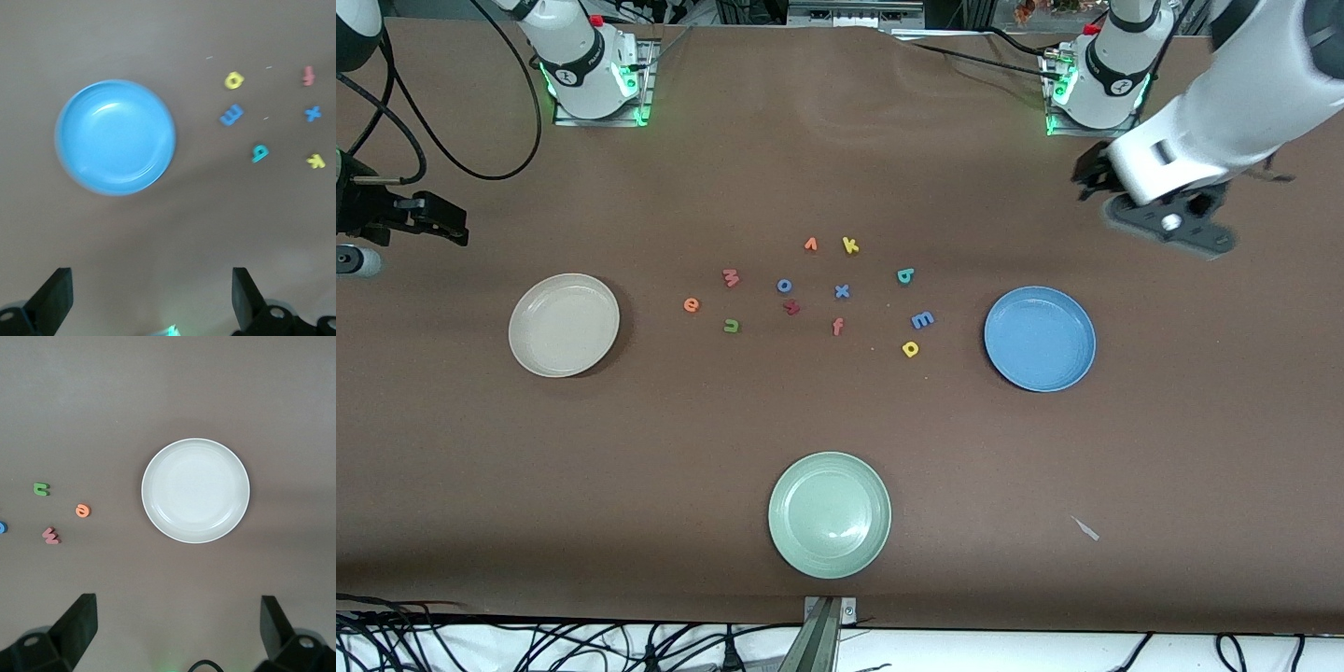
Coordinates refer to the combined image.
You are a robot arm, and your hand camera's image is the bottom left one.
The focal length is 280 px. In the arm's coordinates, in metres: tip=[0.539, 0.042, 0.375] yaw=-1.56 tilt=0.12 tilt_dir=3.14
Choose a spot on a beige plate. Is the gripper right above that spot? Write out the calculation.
Beige plate: pixel (195, 489)
Going straight down, the gripper lands at: (191, 486)
Gap right in the picture ≈ 0.006 m
Gap up in the picture ≈ -0.007 m
Picture right, in the arm's axes = (cos(yaw), sin(yaw)) = (cos(-1.56), sin(-1.56)) = (0.011, -1.000)
Picture up, in the arm's axes = (-sin(yaw), cos(yaw)) = (1.000, 0.011)
Move = gap right * picture right + gap up * picture up = 0.006 * (0.011, -1.000) + (-0.007) * (1.000, 0.011) = (-0.007, -0.006) m
New position = tip + move = (0.539, 0.042) + (-0.007, -0.006) = (0.532, 0.036) m
Distance to move = sqrt((-0.007)^2 + (-0.006)^2) = 0.009 m
Lined up (within 0.02 m)? 0.009 < 0.02, so yes
